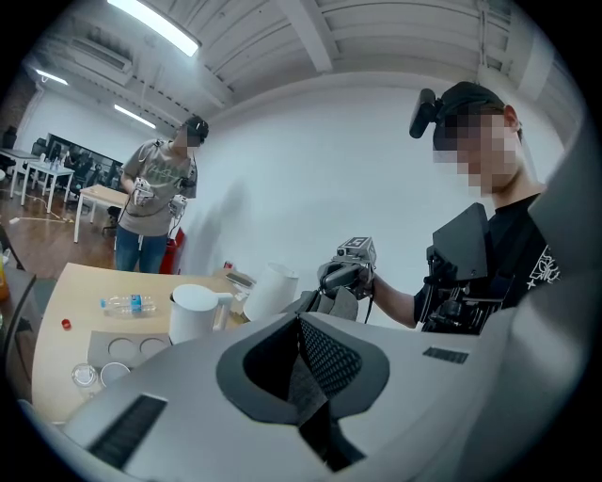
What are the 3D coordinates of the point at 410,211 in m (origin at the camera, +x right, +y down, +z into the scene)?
(0.598, -0.140, 0.627)

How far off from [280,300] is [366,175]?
0.806 m

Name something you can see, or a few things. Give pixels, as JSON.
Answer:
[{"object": "person", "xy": [155, 203]}]

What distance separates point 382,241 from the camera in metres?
0.667

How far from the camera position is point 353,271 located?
0.294 metres

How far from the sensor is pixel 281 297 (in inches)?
15.95

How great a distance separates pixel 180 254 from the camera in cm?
153.8

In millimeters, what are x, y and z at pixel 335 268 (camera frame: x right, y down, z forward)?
(92, 76, 335)

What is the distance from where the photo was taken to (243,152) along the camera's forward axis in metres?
1.318

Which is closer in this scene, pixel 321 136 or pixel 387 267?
pixel 387 267

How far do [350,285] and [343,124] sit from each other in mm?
1145

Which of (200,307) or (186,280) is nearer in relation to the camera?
(200,307)

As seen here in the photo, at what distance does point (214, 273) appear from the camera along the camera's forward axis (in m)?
0.788

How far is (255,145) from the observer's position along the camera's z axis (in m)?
1.251

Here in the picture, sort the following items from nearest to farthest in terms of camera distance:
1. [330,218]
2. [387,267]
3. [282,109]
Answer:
[387,267] → [330,218] → [282,109]

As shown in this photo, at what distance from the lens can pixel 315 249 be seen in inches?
31.54

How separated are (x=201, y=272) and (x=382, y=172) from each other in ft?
5.539

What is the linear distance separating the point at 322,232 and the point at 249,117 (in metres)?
1.833
